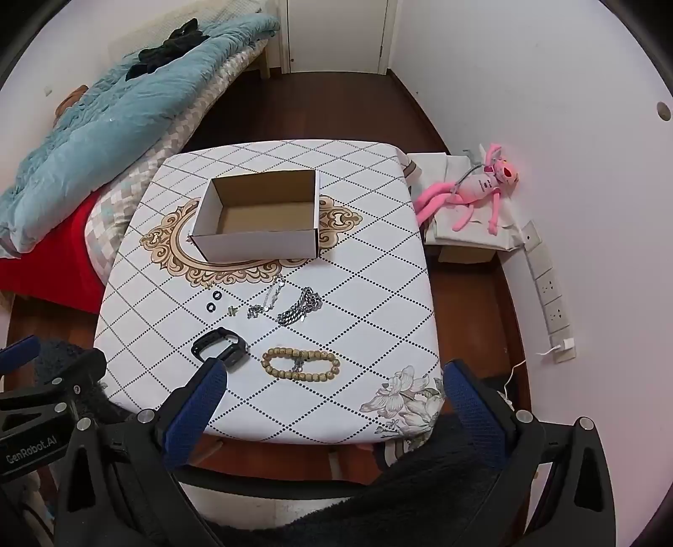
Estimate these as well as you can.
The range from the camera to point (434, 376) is 31.1cm.
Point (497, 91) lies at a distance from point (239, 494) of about 127.7cm.
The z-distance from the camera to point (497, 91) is 60.3cm.
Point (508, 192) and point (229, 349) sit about 91.5cm from each other.
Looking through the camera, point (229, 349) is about 30.0cm away.
